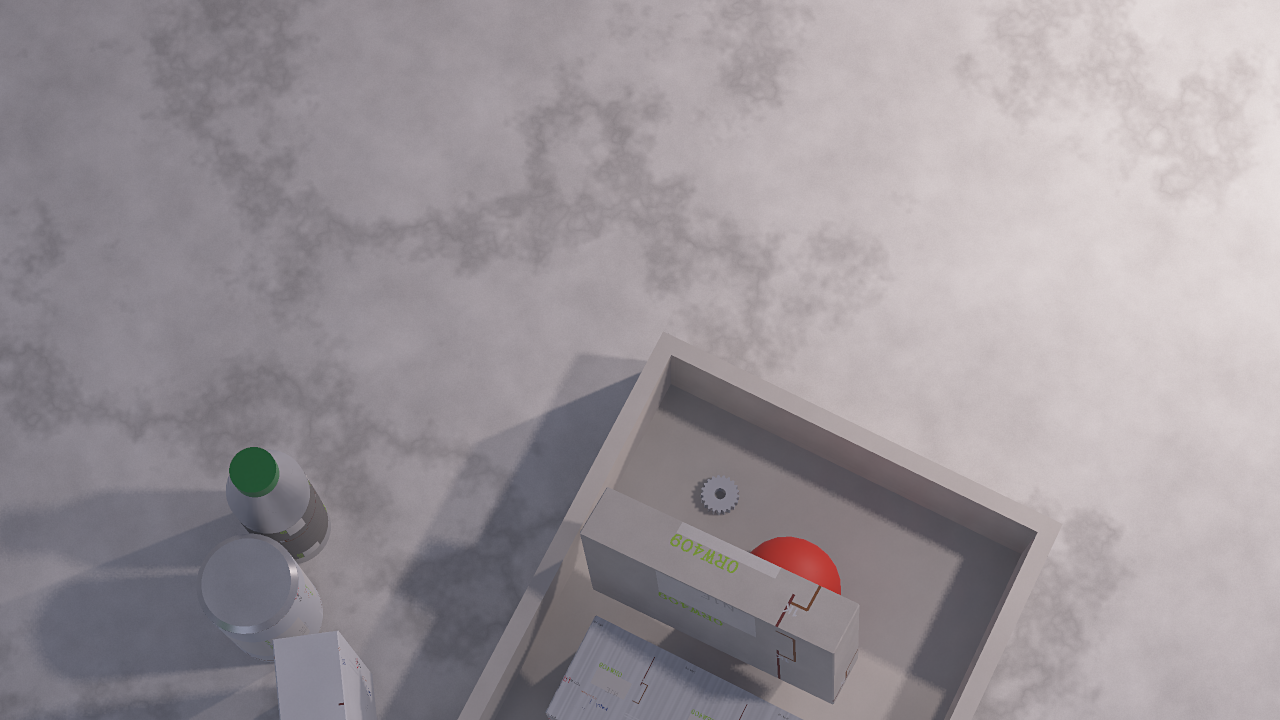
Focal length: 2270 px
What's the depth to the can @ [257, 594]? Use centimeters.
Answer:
Around 147 centimeters
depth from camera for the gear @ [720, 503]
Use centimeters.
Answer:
Around 159 centimeters
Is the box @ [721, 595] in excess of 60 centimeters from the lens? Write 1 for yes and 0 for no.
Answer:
1
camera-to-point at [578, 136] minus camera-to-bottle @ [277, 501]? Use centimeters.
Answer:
Around 22 centimeters
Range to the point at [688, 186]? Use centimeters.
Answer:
Around 167 centimeters
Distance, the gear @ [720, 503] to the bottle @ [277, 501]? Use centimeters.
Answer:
Around 32 centimeters
